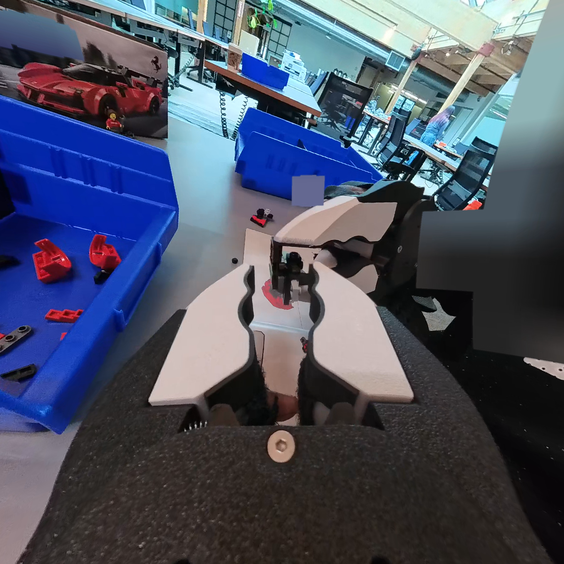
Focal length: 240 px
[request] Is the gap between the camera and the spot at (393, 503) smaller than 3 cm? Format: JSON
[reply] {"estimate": false}
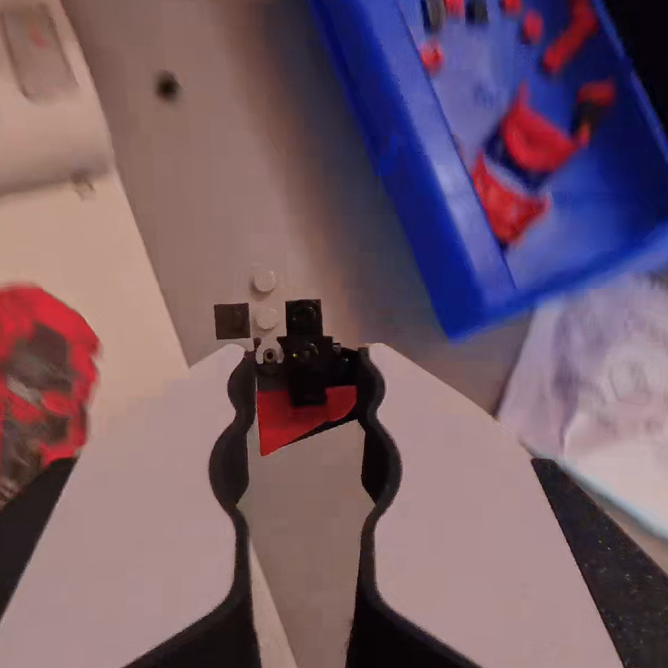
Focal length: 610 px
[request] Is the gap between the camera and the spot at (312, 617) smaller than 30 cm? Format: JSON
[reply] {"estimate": true}
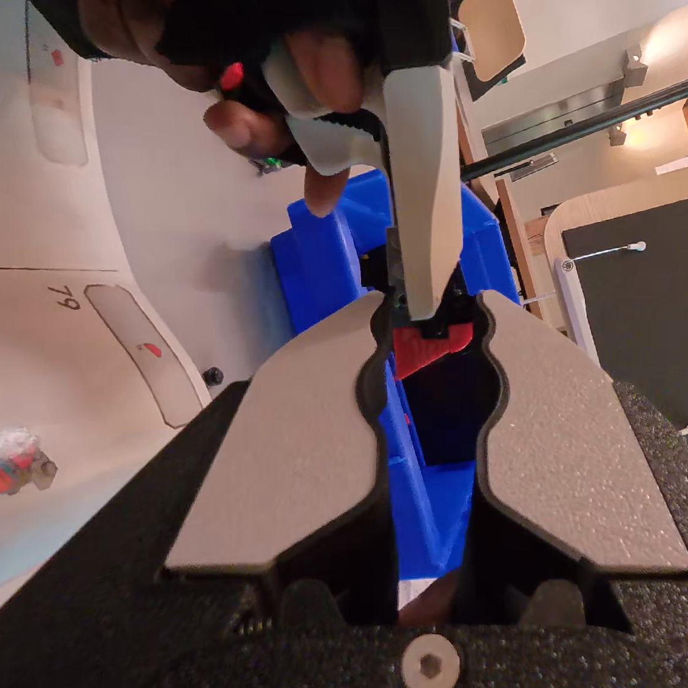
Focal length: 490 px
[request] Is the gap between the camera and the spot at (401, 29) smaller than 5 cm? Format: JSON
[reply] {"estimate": false}
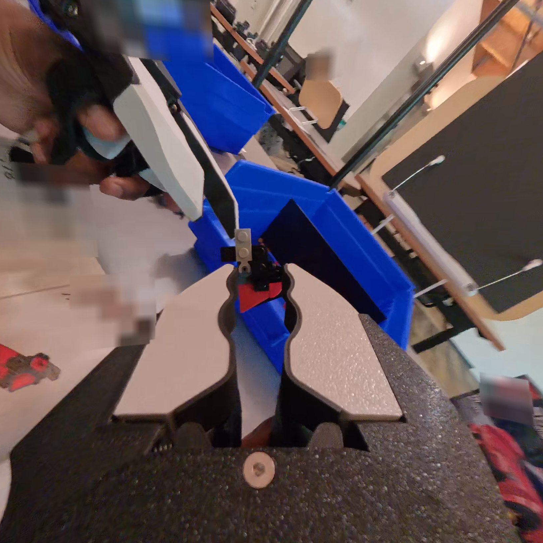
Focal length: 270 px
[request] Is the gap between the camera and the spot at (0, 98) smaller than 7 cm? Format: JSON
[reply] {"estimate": false}
